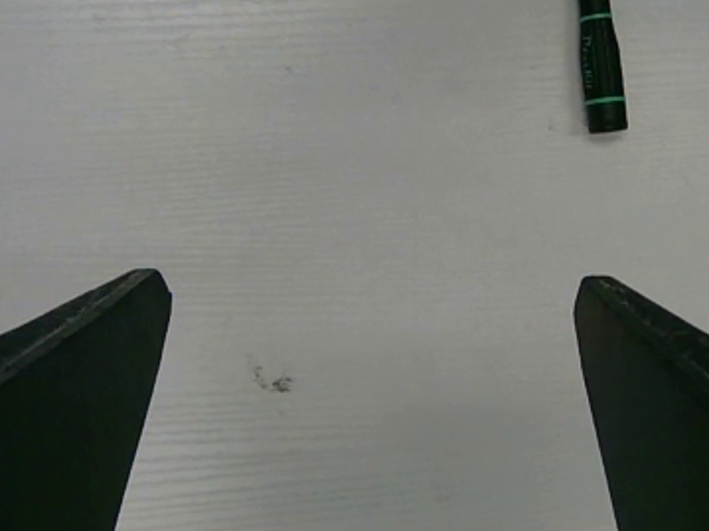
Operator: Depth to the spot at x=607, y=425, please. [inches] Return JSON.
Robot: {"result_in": 5.2}
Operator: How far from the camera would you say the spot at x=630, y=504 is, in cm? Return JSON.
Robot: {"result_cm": 11.9}
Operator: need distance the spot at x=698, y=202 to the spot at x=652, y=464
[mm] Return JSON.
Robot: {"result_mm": 252}
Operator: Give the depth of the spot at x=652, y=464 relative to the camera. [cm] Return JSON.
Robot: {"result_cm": 10.9}
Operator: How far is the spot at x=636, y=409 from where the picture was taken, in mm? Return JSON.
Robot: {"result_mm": 115}
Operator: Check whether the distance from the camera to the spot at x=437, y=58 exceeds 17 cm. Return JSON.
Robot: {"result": true}
